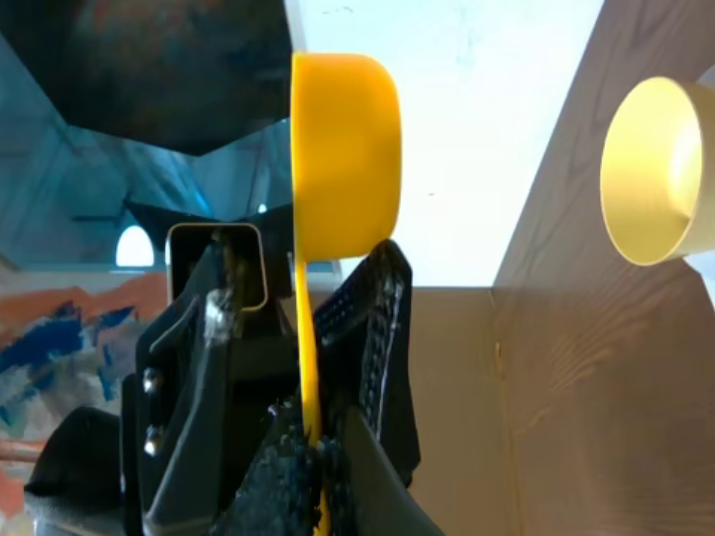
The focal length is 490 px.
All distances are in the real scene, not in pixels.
Operator: Estimate the distance that separates the point at (486, 356) and the point at (449, 401).
Robot: I'd say 5.2 inches.
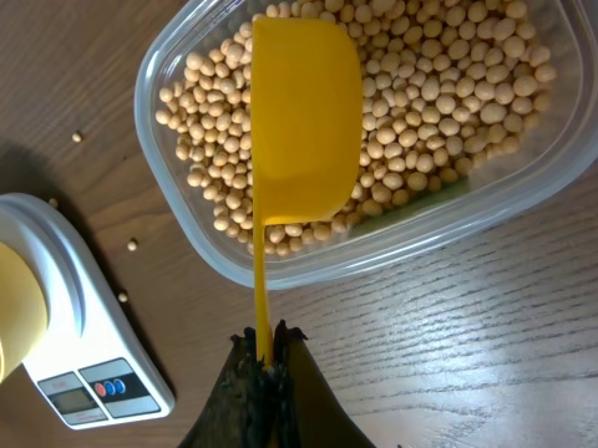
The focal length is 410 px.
Operator: Estimate the distance that separates the point at (485, 429) and the point at (46, 342).
Robot: I'd say 13.2 inches.
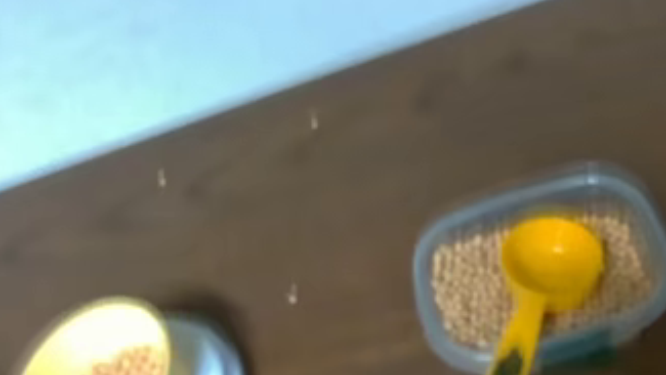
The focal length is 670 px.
Operator: Estimate the distance that separates the point at (492, 203) and the point at (554, 54).
Robot: I'd say 9.6 inches.
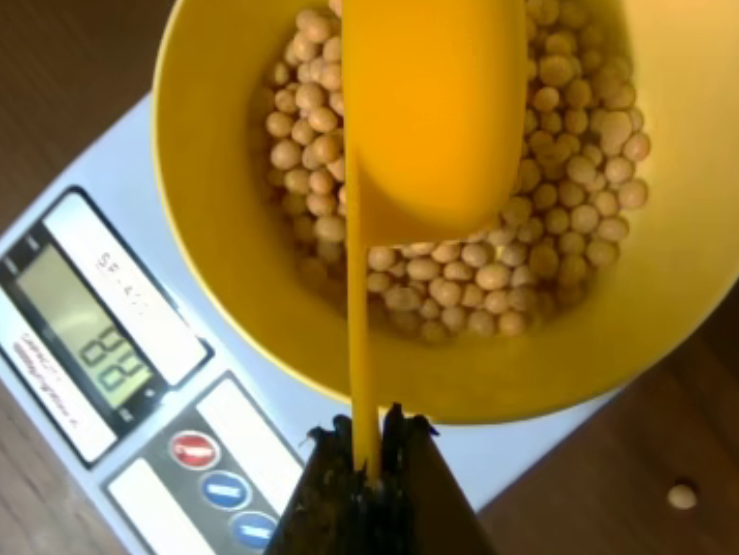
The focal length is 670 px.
Operator: Estimate the distance that separates the point at (330, 392) and the point at (731, 315).
Robot: I'd say 5.3 inches.
